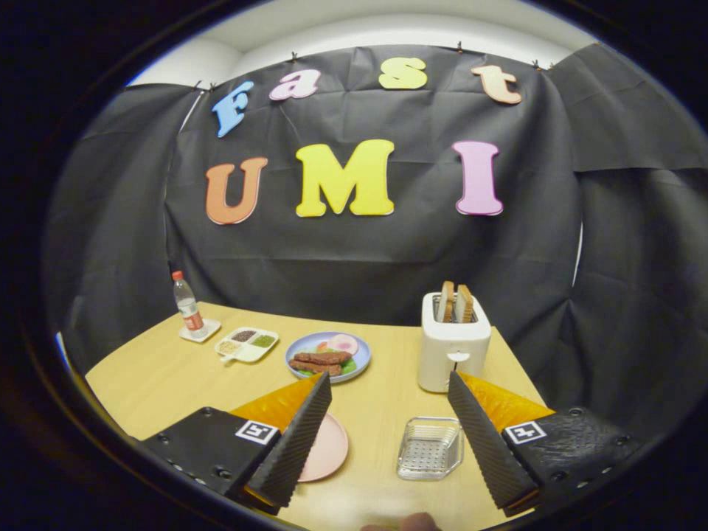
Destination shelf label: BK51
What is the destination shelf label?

The destination shelf label is BK51.

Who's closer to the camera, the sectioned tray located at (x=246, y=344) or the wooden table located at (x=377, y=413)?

The wooden table.

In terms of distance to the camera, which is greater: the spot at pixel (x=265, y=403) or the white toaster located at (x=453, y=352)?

The white toaster located at (x=453, y=352) is the farther one.

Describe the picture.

A gripper reaches over a light wooden table with a toaster, plates of food, a bottle and trays, in front of a black curtain with colorful letters.

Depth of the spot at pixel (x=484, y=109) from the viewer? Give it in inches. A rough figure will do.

That's 25 inches.

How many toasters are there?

One toaster.

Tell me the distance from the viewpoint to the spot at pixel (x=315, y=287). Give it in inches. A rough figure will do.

Roughly 34 inches.

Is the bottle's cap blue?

No, it's red.

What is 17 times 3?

It's 51.

